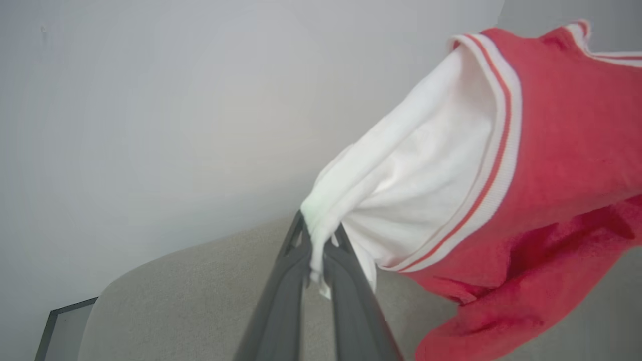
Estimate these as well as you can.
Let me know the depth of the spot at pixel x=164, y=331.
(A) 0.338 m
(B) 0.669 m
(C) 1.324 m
(A)
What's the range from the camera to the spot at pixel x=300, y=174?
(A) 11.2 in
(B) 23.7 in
(B)
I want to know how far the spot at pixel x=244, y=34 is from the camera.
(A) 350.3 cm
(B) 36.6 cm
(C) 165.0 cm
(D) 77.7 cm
(B)
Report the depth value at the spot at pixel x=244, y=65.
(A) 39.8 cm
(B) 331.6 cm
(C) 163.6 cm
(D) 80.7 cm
(A)
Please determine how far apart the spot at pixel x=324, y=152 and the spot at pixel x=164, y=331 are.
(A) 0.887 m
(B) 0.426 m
(B)
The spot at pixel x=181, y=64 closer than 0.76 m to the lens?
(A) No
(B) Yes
(B)
